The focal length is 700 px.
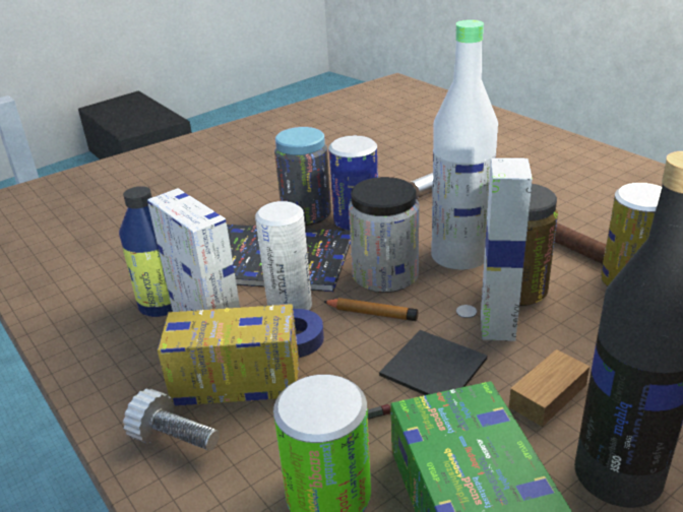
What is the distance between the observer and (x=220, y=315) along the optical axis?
2.353ft

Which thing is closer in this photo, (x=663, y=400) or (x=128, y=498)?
(x=663, y=400)

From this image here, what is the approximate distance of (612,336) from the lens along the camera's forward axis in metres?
0.514

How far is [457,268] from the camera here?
89.8 centimetres

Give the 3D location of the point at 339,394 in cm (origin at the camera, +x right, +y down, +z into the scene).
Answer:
(-0.1, 11.1, 55.9)

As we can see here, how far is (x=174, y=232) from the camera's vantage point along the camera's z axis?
29.06 inches

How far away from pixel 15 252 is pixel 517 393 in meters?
0.721

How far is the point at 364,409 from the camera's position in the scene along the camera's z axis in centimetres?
54.7

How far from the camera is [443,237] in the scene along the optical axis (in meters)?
0.884

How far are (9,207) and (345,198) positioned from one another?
0.548 meters

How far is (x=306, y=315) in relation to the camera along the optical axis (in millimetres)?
802

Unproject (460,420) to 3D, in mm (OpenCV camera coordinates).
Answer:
(102, 139, 591)

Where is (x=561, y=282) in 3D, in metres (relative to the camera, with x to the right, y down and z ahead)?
(0.273, 0.033, 0.861)

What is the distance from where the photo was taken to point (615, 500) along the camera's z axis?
58.0cm

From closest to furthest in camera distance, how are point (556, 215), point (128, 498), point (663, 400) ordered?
1. point (663, 400)
2. point (128, 498)
3. point (556, 215)

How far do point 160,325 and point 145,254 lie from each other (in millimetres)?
90

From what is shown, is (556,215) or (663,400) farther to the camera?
(556,215)

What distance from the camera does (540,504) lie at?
51.5 centimetres

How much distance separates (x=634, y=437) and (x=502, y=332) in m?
0.241

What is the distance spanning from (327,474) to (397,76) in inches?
46.60

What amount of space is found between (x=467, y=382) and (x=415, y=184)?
1.367 ft

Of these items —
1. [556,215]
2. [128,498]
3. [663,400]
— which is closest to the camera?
[663,400]
